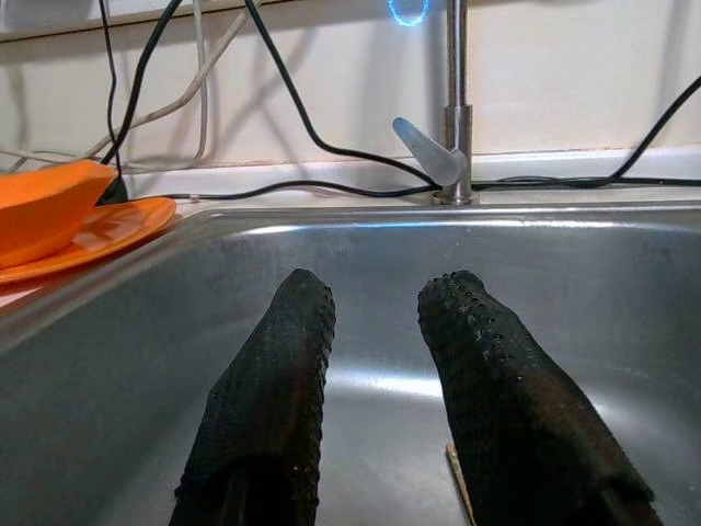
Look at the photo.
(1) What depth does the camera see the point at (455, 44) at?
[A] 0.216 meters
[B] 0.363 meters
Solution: B
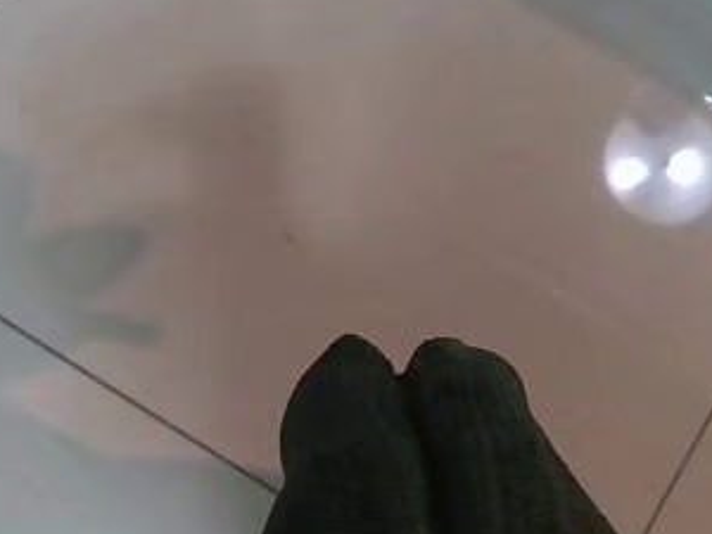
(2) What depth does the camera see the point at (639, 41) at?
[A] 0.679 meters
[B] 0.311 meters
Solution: A
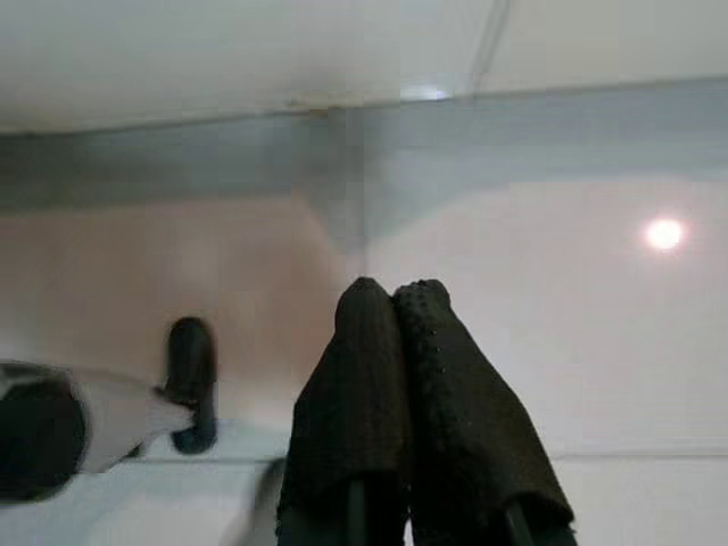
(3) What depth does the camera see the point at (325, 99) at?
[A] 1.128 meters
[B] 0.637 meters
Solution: B
